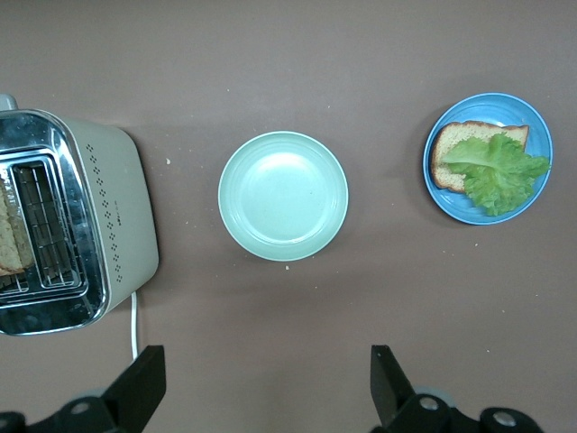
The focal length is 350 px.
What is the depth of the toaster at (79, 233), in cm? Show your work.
True size ≈ 23.9 cm
Edges: (79, 120), (79, 327)
Size in pixels = 327 − 120 = 207 px
Depth = focal length × true size ÷ size in pixels = 350 × 23.9 ÷ 207 = 40.4 cm
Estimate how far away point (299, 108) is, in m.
0.537
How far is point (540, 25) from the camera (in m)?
0.523
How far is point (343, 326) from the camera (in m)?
0.592
